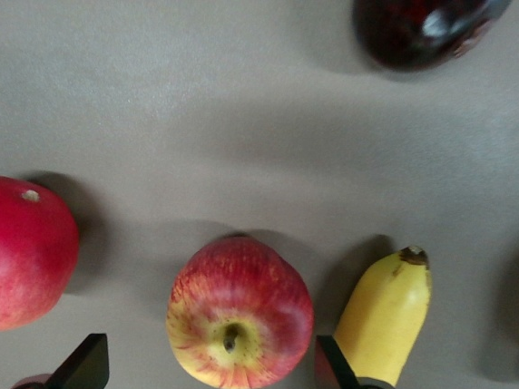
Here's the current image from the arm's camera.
(1) The gripper should point straight at the apple seen at 239,313. How far must it move in each in-plane direction? (in cm) Roughly is fine. Reply in plain English.
Solution: The lateral and vertical move bringing the gripper in line with the apple seen at 239,313 is 1 centimeter to the right and 2 centimeters up.
(2) The gripper should point straight at the banana seen at 386,313. How far must it move in each in-plane direction? (in cm) Roughly is fine. Reply in plain English.
Solution: The lateral and vertical move bringing the gripper in line with the banana seen at 386,313 is 9 centimeters to the right and 1 centimeter up.
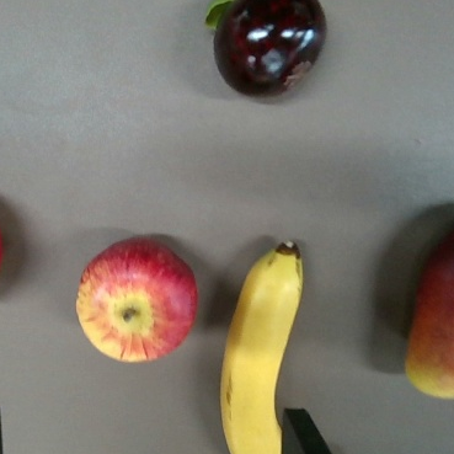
(3) The gripper should point straight at the apple seen at 137,299. How far must it move in each in-plane direction? (in cm) Roughly is fine. Reply in plain English.
Solution: The lateral and vertical move bringing the gripper in line with the apple seen at 137,299 is 1 centimeter to the left and 3 centimeters up.
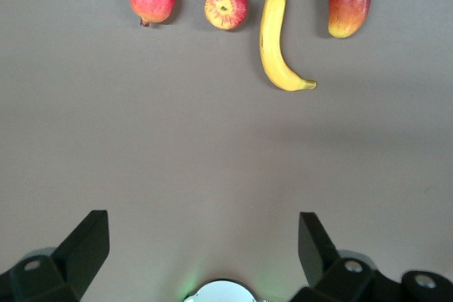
(4) The gripper should point straight at the apple seen at 226,7. How far must it move in each in-plane direction? (in cm) Roughly is fine. Reply in plain English.
Solution: The lateral and vertical move bringing the gripper in line with the apple seen at 226,7 is 1 centimeter to the right and 19 centimeters up.
